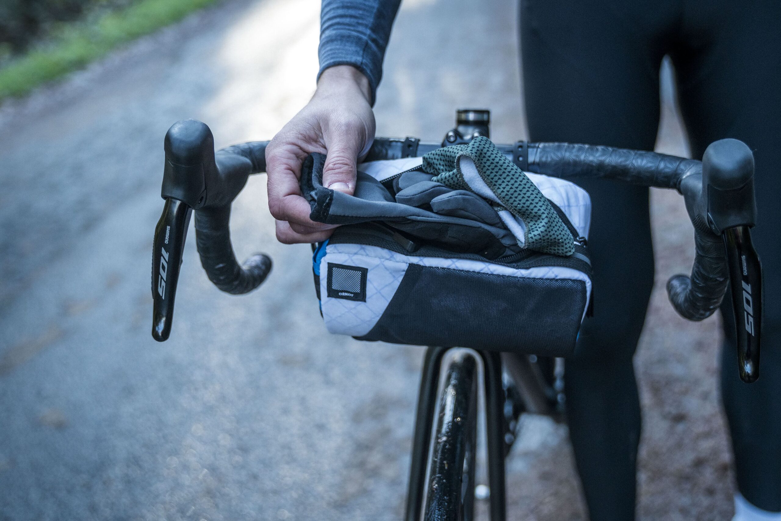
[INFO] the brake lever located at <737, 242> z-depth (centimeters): 64
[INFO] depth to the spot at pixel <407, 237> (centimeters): 75
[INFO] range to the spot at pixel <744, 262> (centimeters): 64
